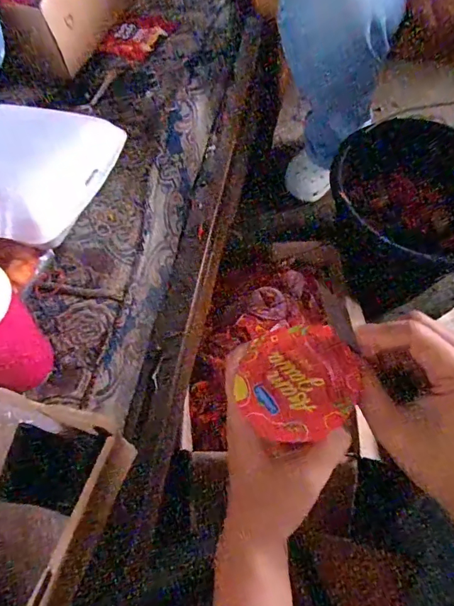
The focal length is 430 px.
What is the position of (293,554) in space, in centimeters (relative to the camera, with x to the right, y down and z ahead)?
(3.9, 14.6, 25.3)

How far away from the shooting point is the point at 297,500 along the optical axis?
0.26 metres

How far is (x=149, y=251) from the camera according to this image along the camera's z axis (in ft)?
1.61

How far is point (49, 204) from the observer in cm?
43.2

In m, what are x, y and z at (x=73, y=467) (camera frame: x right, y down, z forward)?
(-0.126, 0.134, 0.357)

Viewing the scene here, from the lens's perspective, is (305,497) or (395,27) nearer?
(305,497)

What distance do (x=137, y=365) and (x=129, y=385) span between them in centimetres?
2.4

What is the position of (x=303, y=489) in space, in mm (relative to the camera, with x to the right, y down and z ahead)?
(45, 109, 256)

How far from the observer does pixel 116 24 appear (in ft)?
2.13

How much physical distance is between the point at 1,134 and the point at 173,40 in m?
0.30

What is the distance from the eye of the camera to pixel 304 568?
0.25m

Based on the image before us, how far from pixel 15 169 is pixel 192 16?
0.39 metres

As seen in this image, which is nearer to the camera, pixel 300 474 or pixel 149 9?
pixel 300 474

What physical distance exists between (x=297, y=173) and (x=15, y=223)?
0.65m

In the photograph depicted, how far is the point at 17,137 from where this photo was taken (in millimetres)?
472

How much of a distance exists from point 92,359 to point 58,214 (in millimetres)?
149

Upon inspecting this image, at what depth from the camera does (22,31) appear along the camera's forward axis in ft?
1.83

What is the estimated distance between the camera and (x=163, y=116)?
56.5cm

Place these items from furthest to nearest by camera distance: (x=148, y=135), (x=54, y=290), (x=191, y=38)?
1. (x=191, y=38)
2. (x=148, y=135)
3. (x=54, y=290)

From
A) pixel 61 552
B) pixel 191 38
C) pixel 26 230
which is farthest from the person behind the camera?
pixel 191 38

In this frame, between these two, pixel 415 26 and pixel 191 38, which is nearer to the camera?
pixel 191 38

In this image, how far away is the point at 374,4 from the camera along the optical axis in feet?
2.38

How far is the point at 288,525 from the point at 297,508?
0.01 m
